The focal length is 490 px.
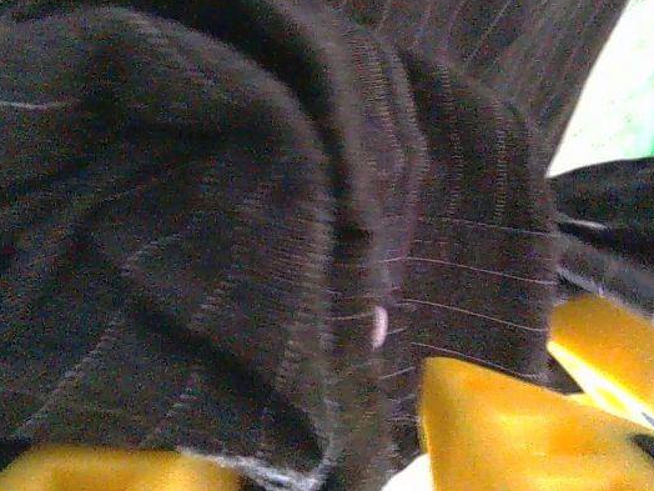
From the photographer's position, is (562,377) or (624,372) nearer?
(624,372)

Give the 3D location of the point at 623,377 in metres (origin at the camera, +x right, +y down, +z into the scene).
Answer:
(0.081, 0.036, 0.132)

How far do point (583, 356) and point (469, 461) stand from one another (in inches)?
3.66

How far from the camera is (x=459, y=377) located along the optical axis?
0.265 feet

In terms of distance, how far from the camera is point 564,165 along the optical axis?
11.31 inches

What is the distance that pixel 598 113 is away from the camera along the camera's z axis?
29.6cm

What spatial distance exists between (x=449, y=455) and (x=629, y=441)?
0.024 metres

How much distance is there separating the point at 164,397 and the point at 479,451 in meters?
0.040

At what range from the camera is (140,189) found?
2.73 inches

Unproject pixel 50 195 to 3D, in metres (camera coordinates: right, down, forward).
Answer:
(-0.037, -0.007, 0.066)

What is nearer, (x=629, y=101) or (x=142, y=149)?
(x=142, y=149)

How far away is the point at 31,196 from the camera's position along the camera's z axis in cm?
6.5

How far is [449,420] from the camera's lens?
0.074 metres

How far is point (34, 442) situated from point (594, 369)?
13.5 cm

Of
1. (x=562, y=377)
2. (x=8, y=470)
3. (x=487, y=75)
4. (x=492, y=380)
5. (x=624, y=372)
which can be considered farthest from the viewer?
(x=487, y=75)

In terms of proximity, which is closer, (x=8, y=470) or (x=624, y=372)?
(x=8, y=470)

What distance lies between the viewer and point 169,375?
0.063 meters

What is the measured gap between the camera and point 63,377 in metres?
0.062

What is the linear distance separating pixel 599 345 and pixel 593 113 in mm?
205

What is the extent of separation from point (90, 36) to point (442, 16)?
0.445 feet

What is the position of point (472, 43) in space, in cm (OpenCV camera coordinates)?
(5.5, -7.7, 18.3)

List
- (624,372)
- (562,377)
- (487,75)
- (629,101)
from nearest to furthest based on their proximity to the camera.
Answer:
(624,372), (562,377), (487,75), (629,101)

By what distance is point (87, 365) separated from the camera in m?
0.062
